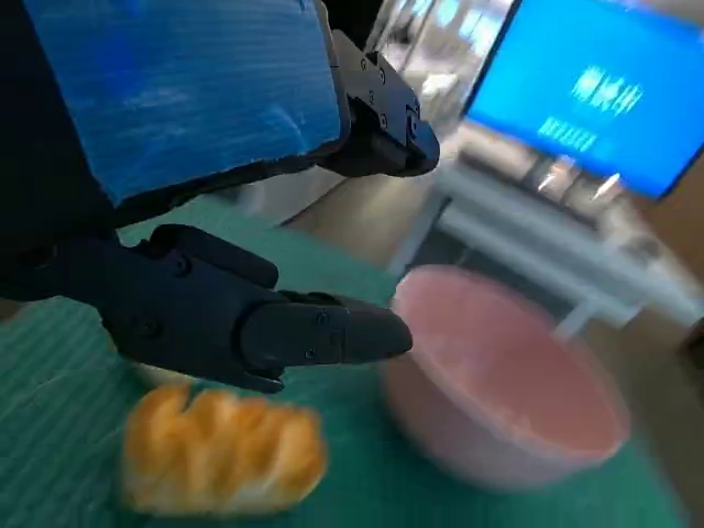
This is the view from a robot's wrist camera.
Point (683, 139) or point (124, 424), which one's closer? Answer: point (124, 424)
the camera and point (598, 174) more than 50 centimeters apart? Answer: Yes
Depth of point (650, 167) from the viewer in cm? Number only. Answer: 107.1
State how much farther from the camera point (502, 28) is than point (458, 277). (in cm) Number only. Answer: 57.6
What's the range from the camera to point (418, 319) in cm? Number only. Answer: 36.8
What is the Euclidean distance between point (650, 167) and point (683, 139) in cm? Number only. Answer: 8.9
